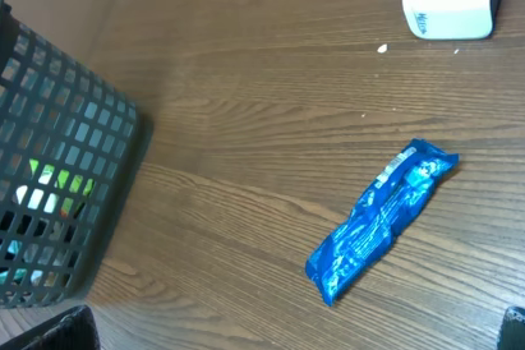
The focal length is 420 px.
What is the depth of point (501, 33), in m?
0.432
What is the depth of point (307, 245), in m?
0.474
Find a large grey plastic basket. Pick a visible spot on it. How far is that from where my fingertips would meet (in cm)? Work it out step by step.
Where the fingertips would meet: pixel (294, 328), depth ~ 9.5 cm
Large grey plastic basket: pixel (22, 128), depth ~ 53.8 cm
Ahead = object depth - fingertip depth = 53.8 - 9.5 = 44.3 cm
Right of the fingertips ~ -35.7 cm
Down from the fingertips ~ -9.8 cm
Straight-line distance = sqrt(ahead**2 + right**2 + down**2) = sqrt(44.3**2 + (-35.7)**2 + (-9.8)**2) = 57.7 cm
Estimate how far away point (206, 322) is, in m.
0.518
